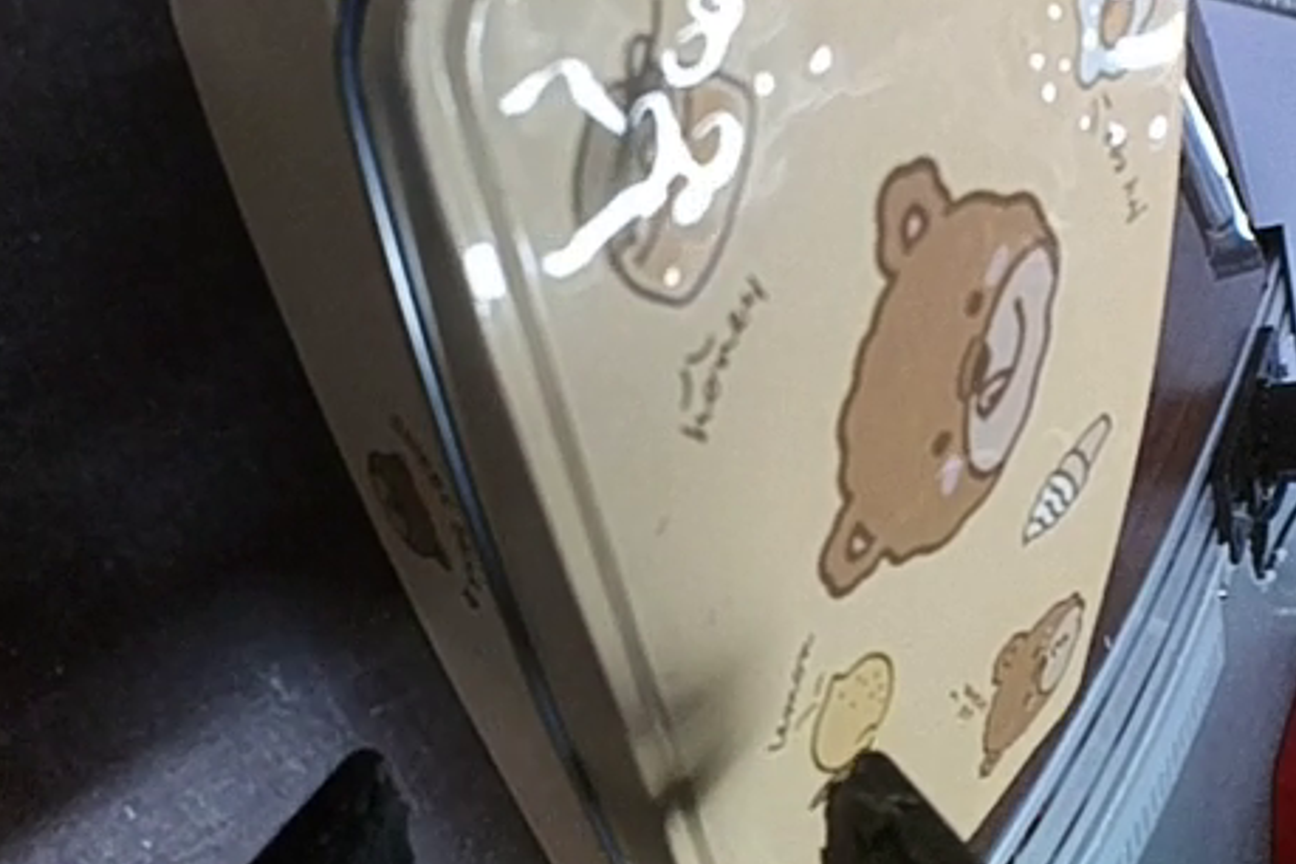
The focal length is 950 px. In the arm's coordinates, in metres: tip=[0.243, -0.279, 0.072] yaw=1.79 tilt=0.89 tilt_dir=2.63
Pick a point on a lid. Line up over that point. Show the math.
Lid: pixel (775, 136)
Going straight down, the gripper lands at: (613, 798)
Gap right in the picture: about -0.005 m (measured parallel to the ground, though from here the point appears right of the landing spot)
Gap up in the picture: about 0.065 m
Picture right, in the arm's axes = (cos(yaw), sin(yaw)) = (cos(1.79), sin(1.79)) = (-0.217, 0.976)
Picture up, in the arm's axes = (-sin(yaw), cos(yaw)) = (-0.976, -0.217)
Move = gap right * picture right + gap up * picture up = -0.005 * (-0.217, 0.976) + 0.065 * (-0.976, -0.217) = (-0.062, -0.019) m
Goal = tip + move = (0.243, -0.279) + (-0.062, -0.019) = (0.181, -0.298) m
Distance to move = sqrt((-0.062)^2 + (-0.019)^2) = 0.065 m
Lined up before the move (within 0.02 m)? 0.065 >= 0.02, so no
